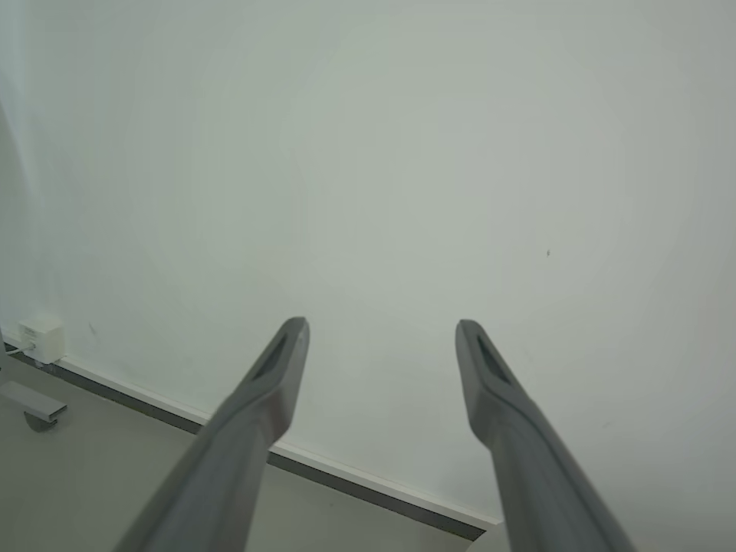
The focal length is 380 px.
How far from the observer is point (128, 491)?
700mm

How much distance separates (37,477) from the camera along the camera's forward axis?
0.692 metres

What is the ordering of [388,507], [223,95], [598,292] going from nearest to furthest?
[598,292]
[223,95]
[388,507]

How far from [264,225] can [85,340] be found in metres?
0.588

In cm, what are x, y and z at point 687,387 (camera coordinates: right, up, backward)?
(46.8, -16.2, -50.1)

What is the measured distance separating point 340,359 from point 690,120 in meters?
0.609

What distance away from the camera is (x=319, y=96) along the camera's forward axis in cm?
57.1

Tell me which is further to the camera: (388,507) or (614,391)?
(388,507)

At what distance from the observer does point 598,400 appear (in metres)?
0.550

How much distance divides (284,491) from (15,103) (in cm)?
94.6

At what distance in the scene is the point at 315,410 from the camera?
28.80 inches

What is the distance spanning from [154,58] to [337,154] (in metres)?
0.351

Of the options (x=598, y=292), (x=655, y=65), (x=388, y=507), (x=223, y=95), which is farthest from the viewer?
(x=388, y=507)

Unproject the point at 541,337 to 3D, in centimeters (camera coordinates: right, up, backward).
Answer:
(26.6, -9.4, -55.5)

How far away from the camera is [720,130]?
0.420 m

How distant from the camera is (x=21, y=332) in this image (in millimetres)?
874

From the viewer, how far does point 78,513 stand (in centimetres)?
64.3

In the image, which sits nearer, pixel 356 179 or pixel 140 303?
pixel 356 179

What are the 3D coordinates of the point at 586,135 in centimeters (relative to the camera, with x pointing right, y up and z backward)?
(27.8, 17.9, -47.0)

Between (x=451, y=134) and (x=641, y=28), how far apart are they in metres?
0.243

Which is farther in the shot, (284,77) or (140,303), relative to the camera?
(140,303)

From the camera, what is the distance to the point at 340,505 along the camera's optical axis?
0.738m

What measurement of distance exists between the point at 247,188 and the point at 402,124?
11.05 inches
